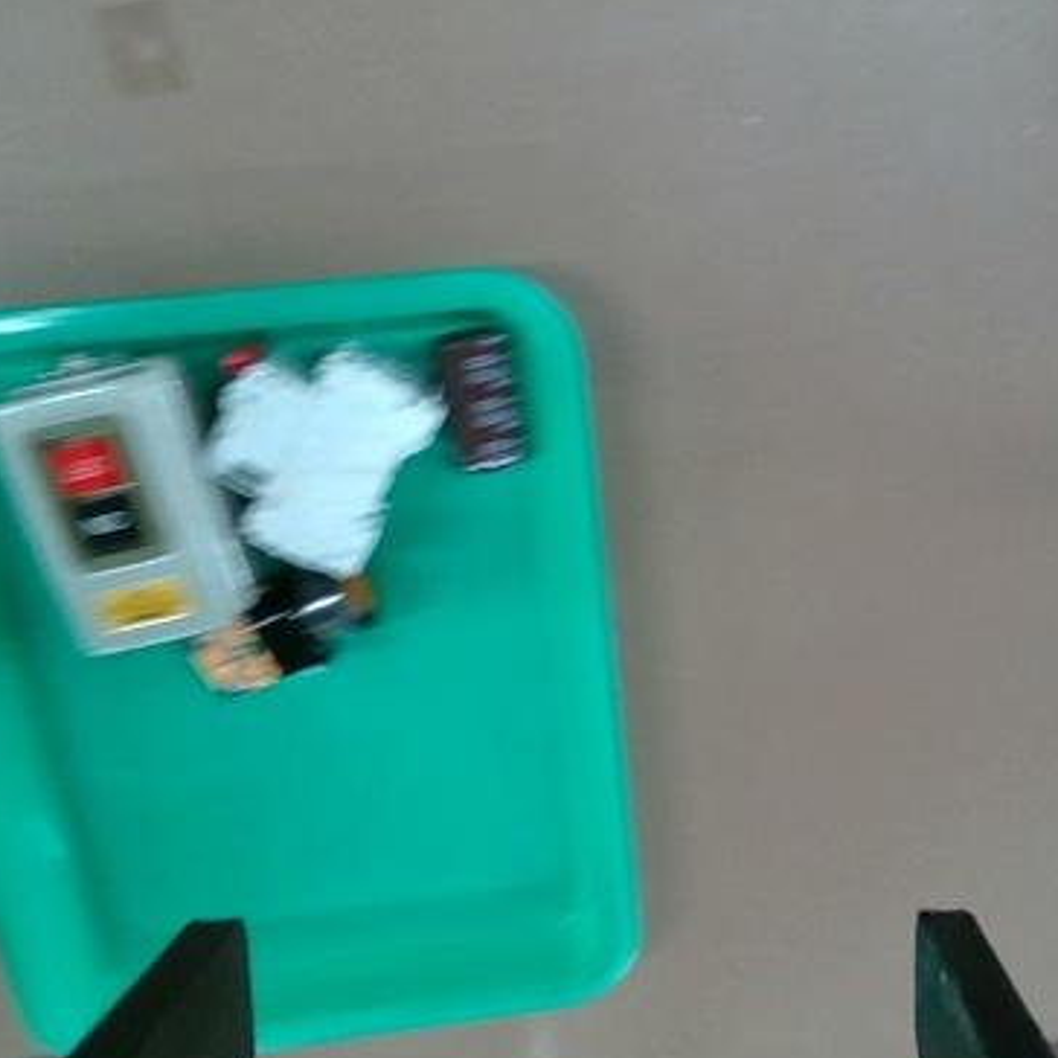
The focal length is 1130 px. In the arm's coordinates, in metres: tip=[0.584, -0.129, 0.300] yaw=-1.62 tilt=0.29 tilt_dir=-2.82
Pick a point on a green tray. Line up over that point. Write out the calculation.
Green tray: at (449, 789)
Where the gripper would land: (551, 419)
Gap right in the picture ≈ -0.054 m
Gap up in the picture ≈ -0.171 m
Picture right, in the arm's axes = (cos(yaw), sin(yaw)) = (cos(-1.62), sin(-1.62)) = (-0.049, -0.999)
Picture up, in the arm's axes = (-sin(yaw), cos(yaw)) = (0.999, -0.049)
Move = gap right * picture right + gap up * picture up = -0.054 * (-0.049, -0.999) + (-0.171) * (0.999, -0.049) = (-0.168, 0.062) m
New position = tip + move = (0.584, -0.129) + (-0.168, 0.062) = (0.416, -0.067) m
Length of the move = sqrt((-0.168)^2 + 0.062^2) = 0.179 m
Lined up to begin with (within 0.02 m)? 0.179 >= 0.02, so no
